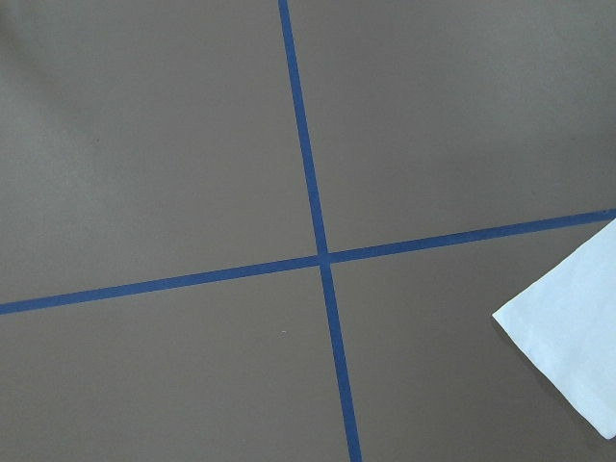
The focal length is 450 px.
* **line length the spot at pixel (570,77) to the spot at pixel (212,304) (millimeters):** 417
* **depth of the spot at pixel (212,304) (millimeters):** 408
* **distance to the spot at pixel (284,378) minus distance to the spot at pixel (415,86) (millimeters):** -64
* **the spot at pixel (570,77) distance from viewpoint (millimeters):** 448
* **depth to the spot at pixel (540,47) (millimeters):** 458
